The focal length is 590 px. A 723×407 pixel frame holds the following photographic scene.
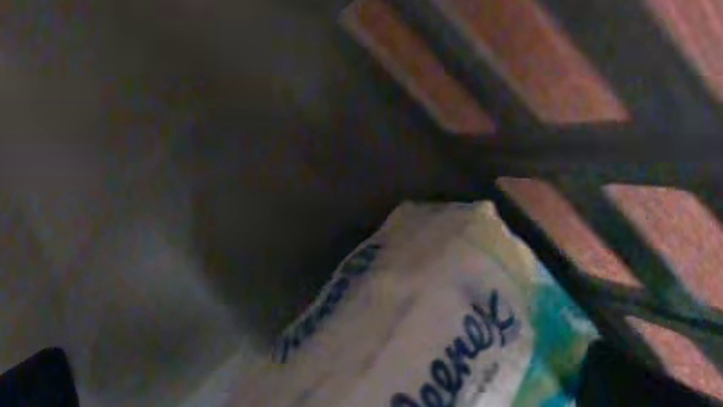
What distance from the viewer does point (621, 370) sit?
8.8cm

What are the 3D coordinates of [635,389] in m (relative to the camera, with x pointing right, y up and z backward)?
(0.038, -0.025, -0.083)

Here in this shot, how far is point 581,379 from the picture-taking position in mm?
100

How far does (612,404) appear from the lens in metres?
0.088

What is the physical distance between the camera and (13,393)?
7.7 cm

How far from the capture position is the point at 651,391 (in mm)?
81

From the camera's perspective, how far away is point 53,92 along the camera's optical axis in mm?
97

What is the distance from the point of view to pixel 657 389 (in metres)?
0.082

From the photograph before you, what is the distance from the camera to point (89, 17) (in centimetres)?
9.7

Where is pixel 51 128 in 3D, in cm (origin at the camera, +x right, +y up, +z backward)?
(-5.4, 1.3, -9.8)

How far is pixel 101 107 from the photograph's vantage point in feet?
0.327
